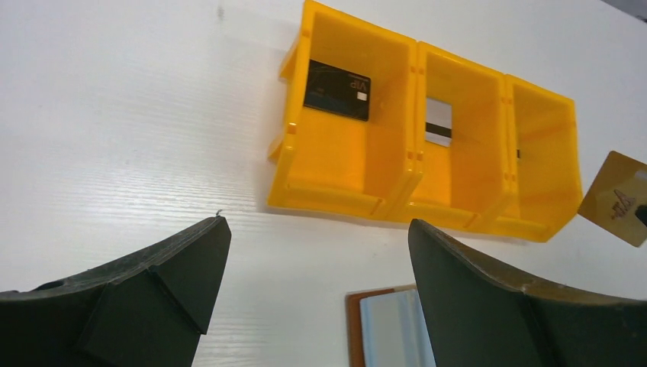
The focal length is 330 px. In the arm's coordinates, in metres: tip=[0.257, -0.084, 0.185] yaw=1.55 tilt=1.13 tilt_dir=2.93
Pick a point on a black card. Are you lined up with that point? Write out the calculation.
Black card: at (338, 89)
Going straight down, the gripper lands at: (253, 240)
Error right in the picture: about 0.083 m
Error up in the picture: about 0.167 m
Picture right, in the arm's axes = (cos(yaw), sin(yaw)) = (cos(1.55), sin(1.55)) = (0.021, 1.000)
Picture up, in the arm's axes = (-sin(yaw), cos(yaw)) = (-1.000, 0.021)
Move = error right * picture right + error up * picture up = 0.083 * (0.021, 1.000) + 0.167 * (-1.000, 0.021) = (-0.165, 0.087) m
Goal = tip + move = (0.257, -0.084) + (-0.165, 0.087) = (0.092, 0.003) m
Length of the move = sqrt((-0.165)^2 + 0.087^2) = 0.187 m
Lined up (within 0.02 m)? 0.187 >= 0.02, so no
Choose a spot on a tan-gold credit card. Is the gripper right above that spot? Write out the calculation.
Tan-gold credit card: at (614, 204)
Going straight down, the gripper lands at: (253, 240)
Error right in the picture: about 0.283 m
Error up in the picture: about 0.031 m
Picture right, in the arm's axes = (cos(yaw), sin(yaw)) = (cos(1.55), sin(1.55)) = (0.021, 1.000)
Picture up, in the arm's axes = (-sin(yaw), cos(yaw)) = (-1.000, 0.021)
Move = error right * picture right + error up * picture up = 0.283 * (0.021, 1.000) + 0.031 * (-1.000, 0.021) = (-0.025, 0.284) m
Goal = tip + move = (0.257, -0.084) + (-0.025, 0.284) = (0.232, 0.200) m
Length of the move = sqrt((-0.025)^2 + 0.284^2) = 0.285 m
Lined up (within 0.02 m)? 0.285 >= 0.02, so no
